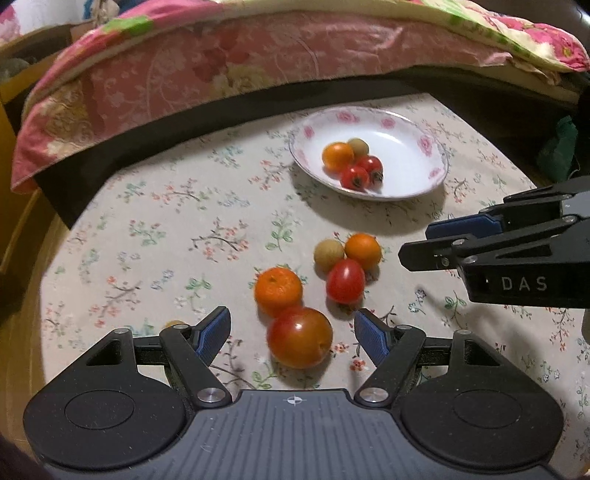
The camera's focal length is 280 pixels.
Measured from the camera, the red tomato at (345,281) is 19 cm away.
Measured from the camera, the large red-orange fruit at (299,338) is 16 cm away.
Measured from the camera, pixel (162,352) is 8 cm away.
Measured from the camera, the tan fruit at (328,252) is 21 cm away.
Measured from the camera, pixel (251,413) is 5 cm away.
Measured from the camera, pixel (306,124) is 31 cm away.
